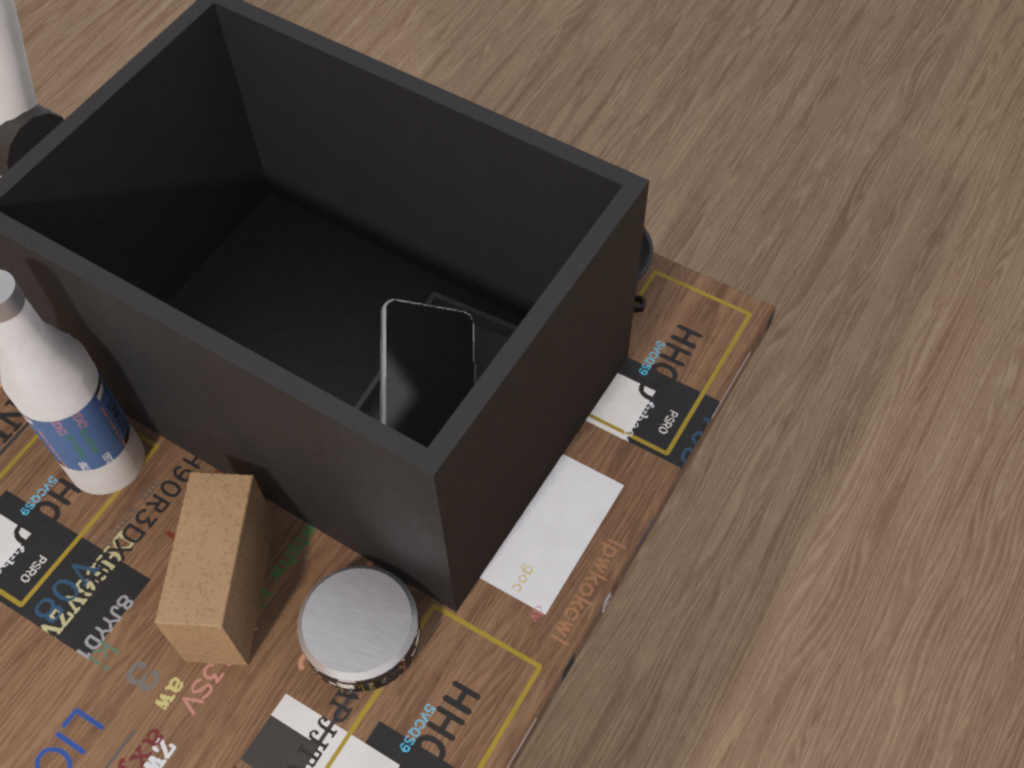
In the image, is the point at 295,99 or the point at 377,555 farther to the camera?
the point at 295,99

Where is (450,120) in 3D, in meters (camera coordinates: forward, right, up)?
(0.828, -0.044, 0.188)

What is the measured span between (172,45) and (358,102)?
0.142 m

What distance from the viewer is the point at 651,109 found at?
7.445ft

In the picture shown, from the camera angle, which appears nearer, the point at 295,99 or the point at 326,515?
the point at 326,515

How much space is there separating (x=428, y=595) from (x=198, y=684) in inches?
6.88

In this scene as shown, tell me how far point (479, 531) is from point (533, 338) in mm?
164

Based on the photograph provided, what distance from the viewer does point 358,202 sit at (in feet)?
3.244

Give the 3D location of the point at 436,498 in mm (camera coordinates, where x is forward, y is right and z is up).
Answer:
(691, -45, -68)

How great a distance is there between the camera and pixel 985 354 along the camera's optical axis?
1.958 meters

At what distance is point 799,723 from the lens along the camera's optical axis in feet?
5.381

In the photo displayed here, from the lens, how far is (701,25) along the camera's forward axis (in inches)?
94.13

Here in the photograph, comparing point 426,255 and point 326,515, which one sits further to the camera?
point 426,255

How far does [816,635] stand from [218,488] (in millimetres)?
1143

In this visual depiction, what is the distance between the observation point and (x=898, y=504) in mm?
1815

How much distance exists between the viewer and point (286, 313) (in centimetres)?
99.3

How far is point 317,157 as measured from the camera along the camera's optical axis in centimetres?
97.0
